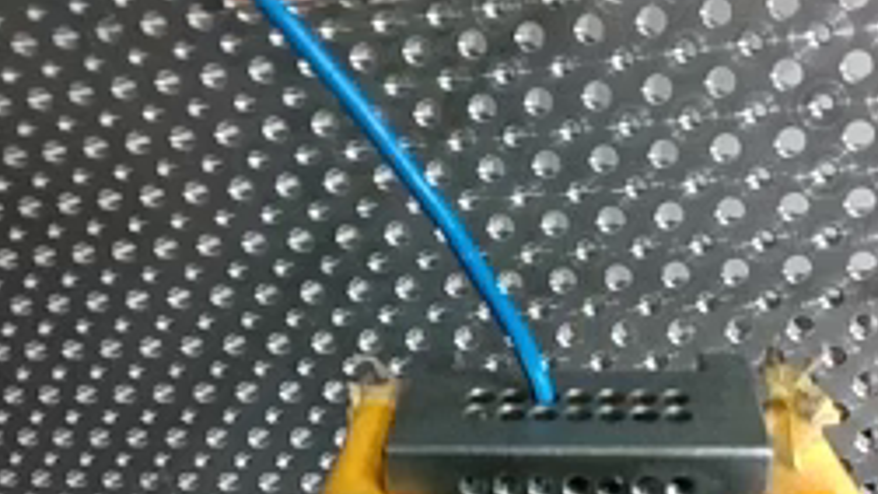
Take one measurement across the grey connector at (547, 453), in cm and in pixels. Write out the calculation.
Physical span ≈ 4.2 cm
Endpoints: (386, 465), (763, 439)
Span in the image = sqrt((763 - 386)^2 + (465 - 439)^2) = 378 px
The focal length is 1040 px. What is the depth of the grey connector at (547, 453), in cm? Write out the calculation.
Depth = focal length * physical span / span in the image = 1040 * 4.2 / 378 = 11.6 cm
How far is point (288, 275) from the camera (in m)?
0.40
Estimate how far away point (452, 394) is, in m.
0.13
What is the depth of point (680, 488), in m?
0.12
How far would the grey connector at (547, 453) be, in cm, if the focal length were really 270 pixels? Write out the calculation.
Depth = focal length * physical span / span in the image = 270 * 4.2 / 378 = 3.0 cm
